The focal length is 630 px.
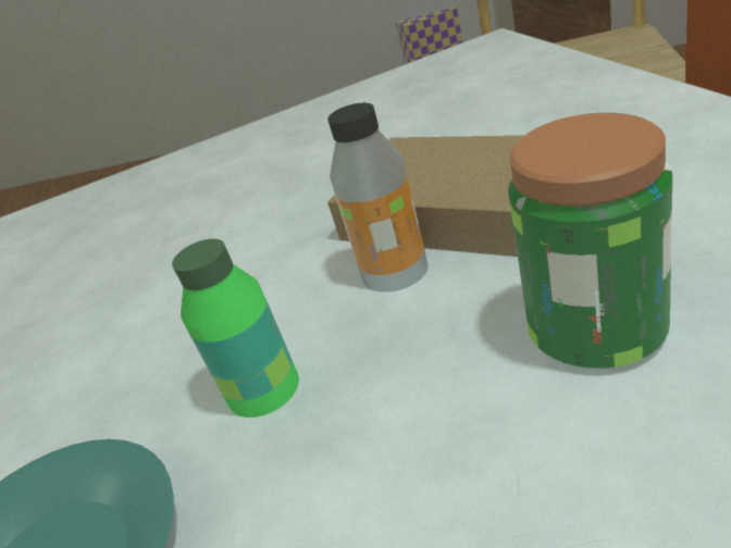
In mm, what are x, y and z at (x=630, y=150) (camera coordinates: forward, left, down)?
(283, -117, -55)

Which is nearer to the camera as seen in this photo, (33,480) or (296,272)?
(33,480)

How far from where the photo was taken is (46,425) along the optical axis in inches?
16.47

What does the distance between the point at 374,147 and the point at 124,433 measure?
0.24 meters

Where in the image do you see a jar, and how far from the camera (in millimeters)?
[594,237], 287 millimeters

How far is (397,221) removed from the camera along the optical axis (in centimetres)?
41.4

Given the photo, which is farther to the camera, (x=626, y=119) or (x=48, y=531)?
(x=48, y=531)

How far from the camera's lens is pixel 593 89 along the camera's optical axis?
2.064ft

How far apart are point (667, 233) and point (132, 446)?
0.30 m

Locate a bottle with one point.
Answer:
[375, 201]

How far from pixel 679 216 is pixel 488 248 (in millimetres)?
126

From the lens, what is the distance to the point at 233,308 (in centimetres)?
33.6

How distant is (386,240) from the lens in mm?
419

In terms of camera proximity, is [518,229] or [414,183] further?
[414,183]

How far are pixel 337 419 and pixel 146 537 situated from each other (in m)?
0.12

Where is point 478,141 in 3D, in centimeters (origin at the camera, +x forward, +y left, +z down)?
(51.3, -9.1, -10.7)

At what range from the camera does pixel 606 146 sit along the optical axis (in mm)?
291

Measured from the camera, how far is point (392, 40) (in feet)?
9.12

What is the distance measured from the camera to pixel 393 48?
280.0 cm
